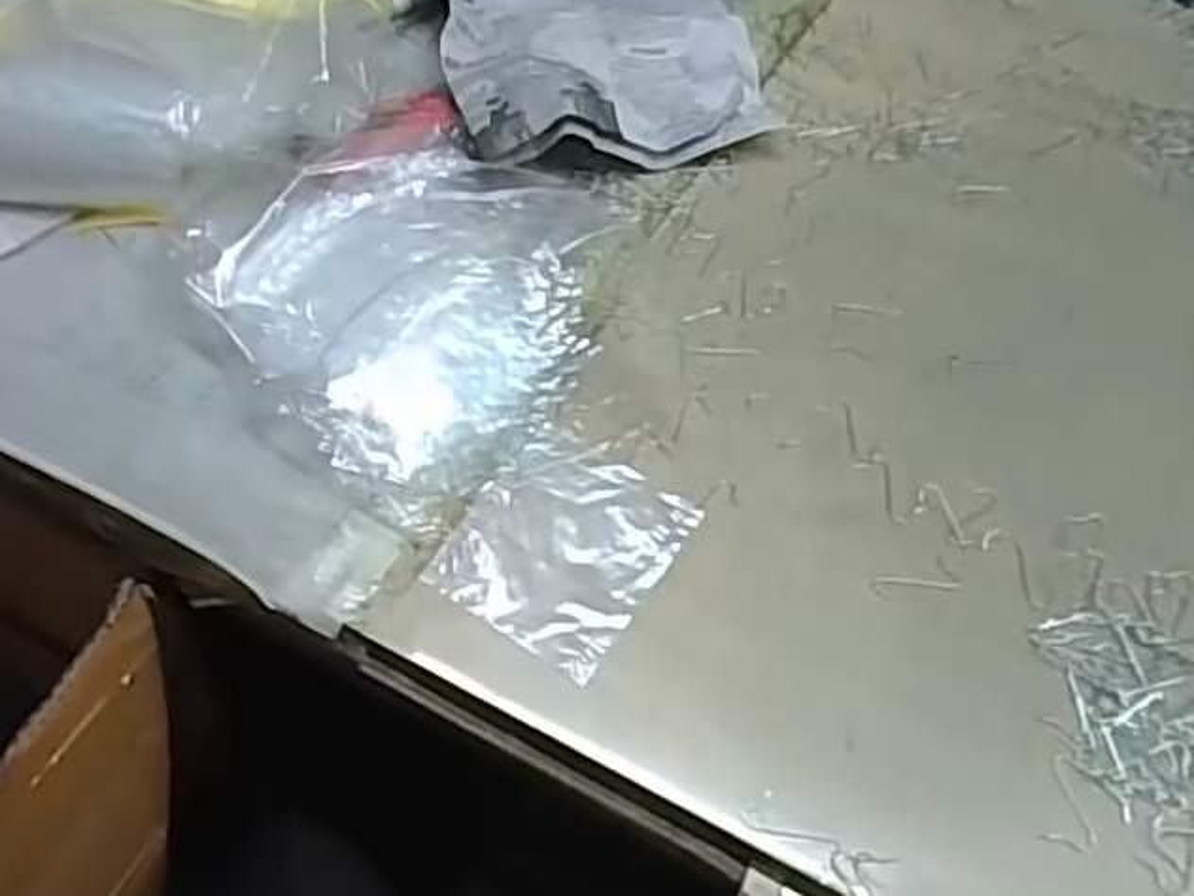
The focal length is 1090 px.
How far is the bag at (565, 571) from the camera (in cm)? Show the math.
Edge pixels: (627, 465), (510, 641)
True size ≈ 9.0 cm
Size in the image = √((627 - 510)² + (641 - 465)²) = 211 px
Depth = focal length · true size / size in the image = 1090 · 9.0 / 211 = 46.5 cm
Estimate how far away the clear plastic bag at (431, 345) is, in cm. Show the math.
Edge pixels: (183, 241), (617, 241)
True size ≈ 22.5 cm
Size in the image = 617 - 183 = 434 px
Depth = focal length · true size / size in the image = 1090 · 22.5 / 434 = 56.5 cm
